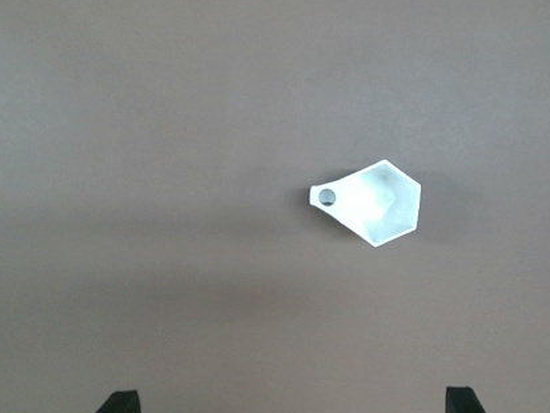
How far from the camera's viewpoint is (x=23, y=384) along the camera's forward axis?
668mm

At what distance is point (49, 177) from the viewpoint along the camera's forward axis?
640 millimetres

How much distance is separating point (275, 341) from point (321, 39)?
363 mm

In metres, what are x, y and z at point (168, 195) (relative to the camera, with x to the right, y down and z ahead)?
(-0.125, -0.013, 0.627)

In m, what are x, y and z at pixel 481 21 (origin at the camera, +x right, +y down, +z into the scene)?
(0.236, -0.211, 0.567)

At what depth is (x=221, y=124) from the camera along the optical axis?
612mm

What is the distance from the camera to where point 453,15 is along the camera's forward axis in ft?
1.87

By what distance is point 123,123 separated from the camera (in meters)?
0.62

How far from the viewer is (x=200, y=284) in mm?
633

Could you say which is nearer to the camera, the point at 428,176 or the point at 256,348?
the point at 428,176

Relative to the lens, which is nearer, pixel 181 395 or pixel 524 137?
pixel 524 137

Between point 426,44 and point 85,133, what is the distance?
1.348ft

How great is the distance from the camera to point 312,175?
23.89 inches

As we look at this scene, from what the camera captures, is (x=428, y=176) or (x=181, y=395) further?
(x=181, y=395)

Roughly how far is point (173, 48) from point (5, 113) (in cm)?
21.4

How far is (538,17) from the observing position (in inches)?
22.02

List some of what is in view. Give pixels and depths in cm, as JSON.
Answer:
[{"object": "cup", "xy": [374, 201], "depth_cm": 56.9}]

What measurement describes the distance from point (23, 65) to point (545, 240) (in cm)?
64.8
